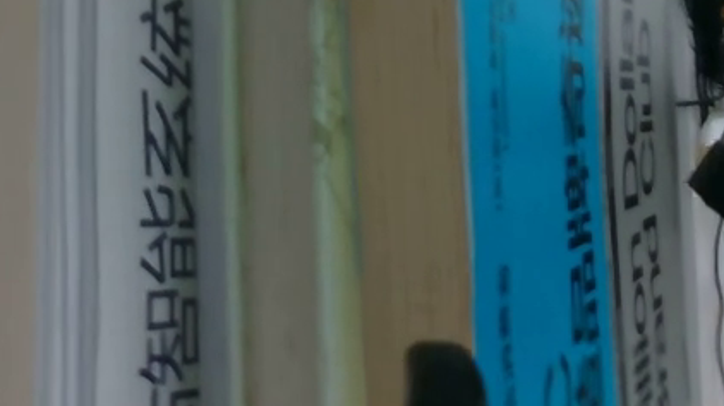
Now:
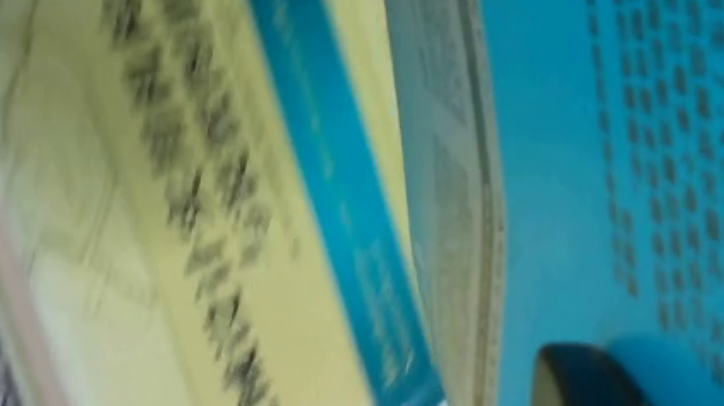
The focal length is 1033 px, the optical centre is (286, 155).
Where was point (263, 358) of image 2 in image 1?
hidden
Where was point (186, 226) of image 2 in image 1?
hidden
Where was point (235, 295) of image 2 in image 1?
hidden
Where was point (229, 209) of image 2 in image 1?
hidden
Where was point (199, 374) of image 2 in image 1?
hidden
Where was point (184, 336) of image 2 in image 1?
hidden
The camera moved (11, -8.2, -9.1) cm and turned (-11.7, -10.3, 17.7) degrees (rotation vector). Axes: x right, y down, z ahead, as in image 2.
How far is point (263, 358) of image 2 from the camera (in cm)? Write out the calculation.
Match in image 1: hidden, so can't triangulate
Depth ≈ 35.2 cm
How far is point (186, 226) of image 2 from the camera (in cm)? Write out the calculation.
Match in image 1: hidden, so can't triangulate
Depth ≈ 34.0 cm
